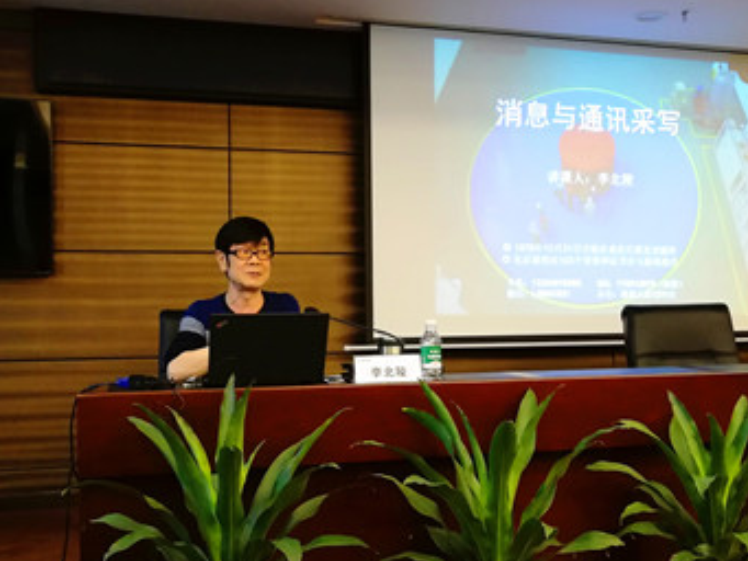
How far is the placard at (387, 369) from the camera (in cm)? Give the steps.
Edge pixels: (352, 370), (421, 367)
Physical size: about 20.5 cm
Size in the image = sqrt((421 - 352)^2 + (370 - 367)^2) = 69 px
Focal length: about 940 px
Distance = focal length * physical size / size in the image = 940 * 20.5 / 69 = 279.3 cm
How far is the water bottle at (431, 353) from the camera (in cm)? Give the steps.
Edge pixels: (429, 320), (432, 379)
Physical size: about 18.0 cm
Size in the image = sqrt((432 - 429)^2 + (379 - 320)^2) = 59 px
Distance = focal length * physical size / size in the image = 940 * 18.0 / 59 = 286.8 cm
